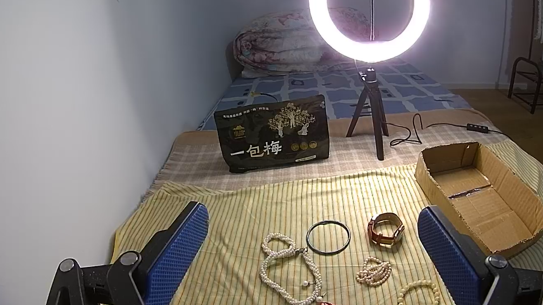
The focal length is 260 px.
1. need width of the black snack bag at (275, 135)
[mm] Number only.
144
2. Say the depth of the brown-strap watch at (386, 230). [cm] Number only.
38.3
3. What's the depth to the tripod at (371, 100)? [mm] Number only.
564
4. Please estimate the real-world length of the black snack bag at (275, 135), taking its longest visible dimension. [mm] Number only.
240
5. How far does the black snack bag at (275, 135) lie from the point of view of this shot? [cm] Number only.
54.3
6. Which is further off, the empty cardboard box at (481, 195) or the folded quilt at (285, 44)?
folded quilt
